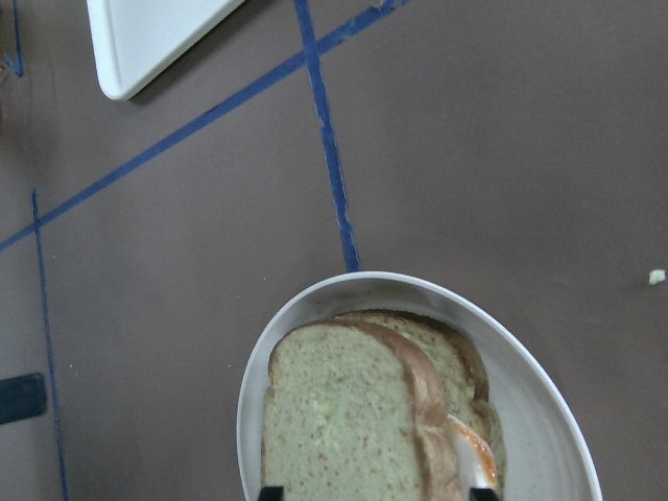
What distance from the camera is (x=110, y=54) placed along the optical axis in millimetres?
463

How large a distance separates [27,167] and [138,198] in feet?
0.786

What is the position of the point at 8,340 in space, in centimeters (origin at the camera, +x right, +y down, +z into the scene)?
(-42.5, 12.0, 62.6)

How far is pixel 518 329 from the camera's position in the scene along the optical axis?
0.828 ft

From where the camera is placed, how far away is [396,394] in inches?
7.93

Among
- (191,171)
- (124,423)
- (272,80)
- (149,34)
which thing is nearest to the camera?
(272,80)

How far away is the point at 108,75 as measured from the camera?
46.1 centimetres

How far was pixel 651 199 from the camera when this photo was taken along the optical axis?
8.56 inches

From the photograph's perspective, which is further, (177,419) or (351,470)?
(177,419)

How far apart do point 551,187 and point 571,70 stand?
0.057m

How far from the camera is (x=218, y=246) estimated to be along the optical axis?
1.266 feet

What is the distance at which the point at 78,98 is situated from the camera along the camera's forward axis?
51.0 centimetres

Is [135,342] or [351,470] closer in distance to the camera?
[351,470]

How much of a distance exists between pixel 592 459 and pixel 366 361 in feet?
0.411

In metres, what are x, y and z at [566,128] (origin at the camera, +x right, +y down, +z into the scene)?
(0.114, -0.059, 0.237)

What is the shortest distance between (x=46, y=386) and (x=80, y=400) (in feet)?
0.263

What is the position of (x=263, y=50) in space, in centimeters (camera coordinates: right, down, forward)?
(-5.2, -14.5, 35.2)

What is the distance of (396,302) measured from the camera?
0.290m

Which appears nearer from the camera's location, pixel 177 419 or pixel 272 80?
pixel 272 80

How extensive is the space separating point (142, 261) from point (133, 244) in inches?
0.85

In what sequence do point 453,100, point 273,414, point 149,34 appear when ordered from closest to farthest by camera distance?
point 273,414 < point 453,100 < point 149,34

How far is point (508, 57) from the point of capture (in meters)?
0.253

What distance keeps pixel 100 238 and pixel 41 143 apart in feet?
0.560
